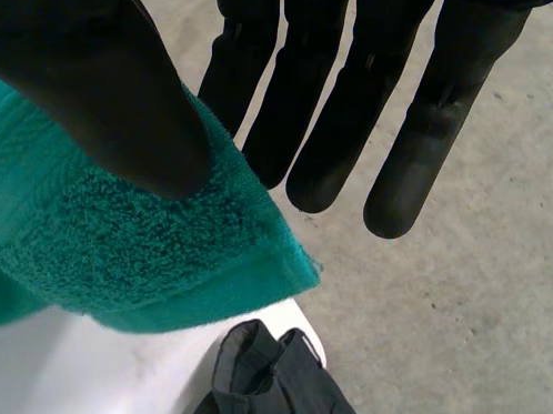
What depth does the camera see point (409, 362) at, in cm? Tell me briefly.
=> From where the picture was taken, point (409, 362) is about 76.3 cm away.
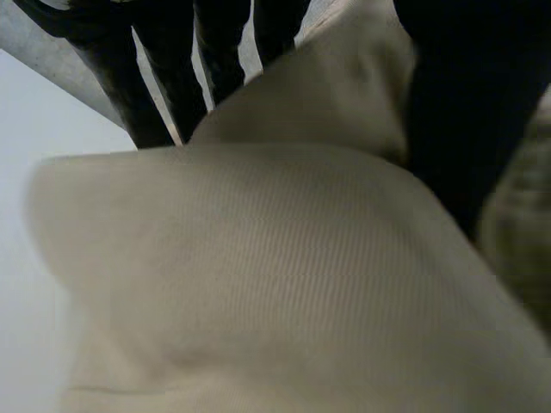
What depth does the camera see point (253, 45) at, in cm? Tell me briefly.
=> From where the picture was taken, point (253, 45) is about 48.2 cm away.
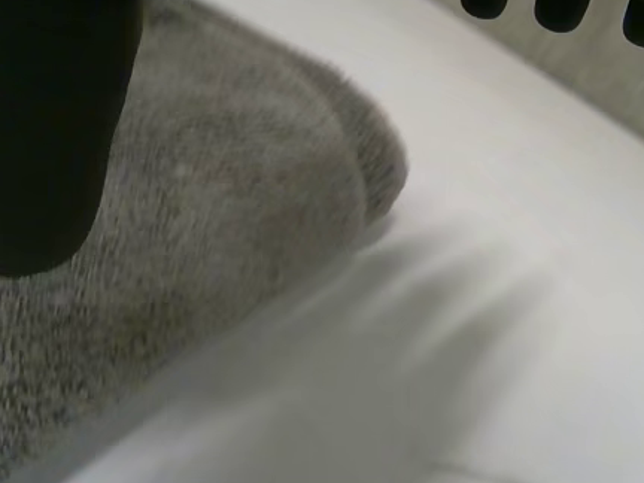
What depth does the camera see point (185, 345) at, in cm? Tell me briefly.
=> From where the picture was taken, point (185, 345) is about 18.8 cm away.
